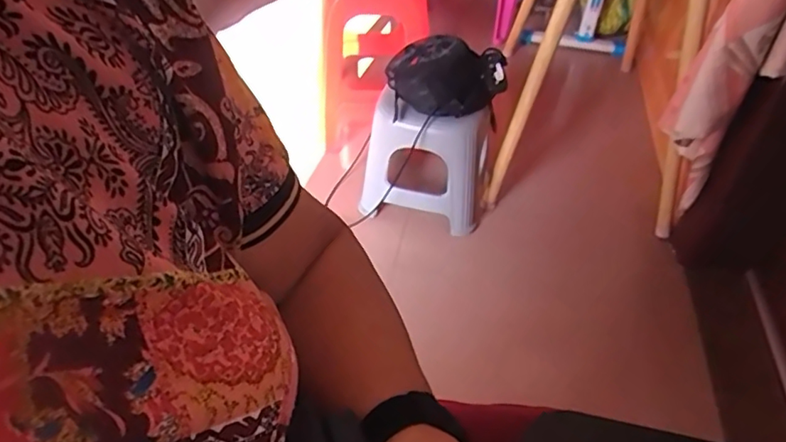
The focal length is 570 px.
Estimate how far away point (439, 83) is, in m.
1.272
